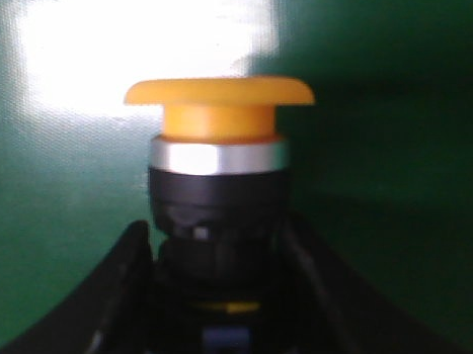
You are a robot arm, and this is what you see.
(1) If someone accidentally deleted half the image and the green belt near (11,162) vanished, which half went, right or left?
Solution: left
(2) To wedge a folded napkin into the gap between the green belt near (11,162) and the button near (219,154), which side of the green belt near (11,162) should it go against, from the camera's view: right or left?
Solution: right
